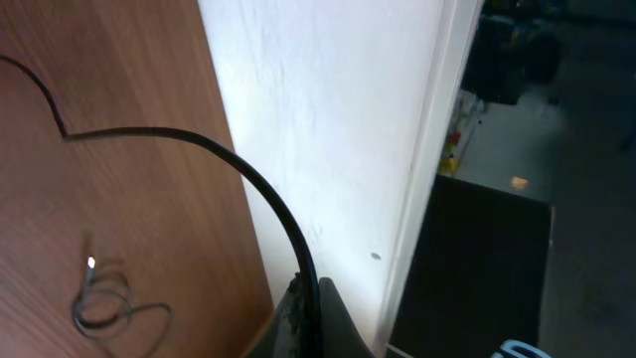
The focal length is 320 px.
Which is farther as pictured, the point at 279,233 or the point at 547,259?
the point at 547,259

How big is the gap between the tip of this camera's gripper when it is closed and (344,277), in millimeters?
686

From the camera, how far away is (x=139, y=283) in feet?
1.87

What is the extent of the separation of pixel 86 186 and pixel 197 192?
0.665 feet

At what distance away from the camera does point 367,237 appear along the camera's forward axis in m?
0.61

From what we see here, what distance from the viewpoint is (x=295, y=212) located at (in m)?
0.70

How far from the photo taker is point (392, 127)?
44.5cm

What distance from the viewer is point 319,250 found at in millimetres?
737

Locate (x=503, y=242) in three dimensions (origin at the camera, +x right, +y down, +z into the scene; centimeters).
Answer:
(66.5, 22.5, 115.6)

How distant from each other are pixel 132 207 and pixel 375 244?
42.3 centimetres

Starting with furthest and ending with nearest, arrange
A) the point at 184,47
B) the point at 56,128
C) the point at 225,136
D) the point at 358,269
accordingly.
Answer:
the point at 358,269
the point at 225,136
the point at 184,47
the point at 56,128

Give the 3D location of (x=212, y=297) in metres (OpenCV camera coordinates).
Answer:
(-0.258, 0.286, 0.778)

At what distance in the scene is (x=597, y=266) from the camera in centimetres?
137.7

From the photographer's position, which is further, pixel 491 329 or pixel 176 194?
pixel 491 329

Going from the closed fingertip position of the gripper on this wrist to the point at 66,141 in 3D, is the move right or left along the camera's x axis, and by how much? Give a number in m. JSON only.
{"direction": "left", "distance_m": 0.310}

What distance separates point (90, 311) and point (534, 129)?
1.45 meters

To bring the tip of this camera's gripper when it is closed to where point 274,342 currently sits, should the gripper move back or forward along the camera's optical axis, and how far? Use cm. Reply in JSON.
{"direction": "back", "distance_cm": 3.6}

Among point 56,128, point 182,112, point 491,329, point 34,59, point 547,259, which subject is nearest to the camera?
point 34,59

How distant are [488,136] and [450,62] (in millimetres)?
1119

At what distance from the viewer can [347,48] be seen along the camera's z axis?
0.41 metres

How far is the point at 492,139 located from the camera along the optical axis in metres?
1.33

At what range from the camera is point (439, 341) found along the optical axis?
34.20 inches

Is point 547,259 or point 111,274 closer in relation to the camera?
point 111,274

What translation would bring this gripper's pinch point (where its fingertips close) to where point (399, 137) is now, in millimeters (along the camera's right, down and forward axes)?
(113, -92, 352)

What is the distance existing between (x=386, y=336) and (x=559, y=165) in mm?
974

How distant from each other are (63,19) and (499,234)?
4.305 ft

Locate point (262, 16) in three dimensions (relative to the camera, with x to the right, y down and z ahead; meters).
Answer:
(-0.078, -0.226, 0.445)
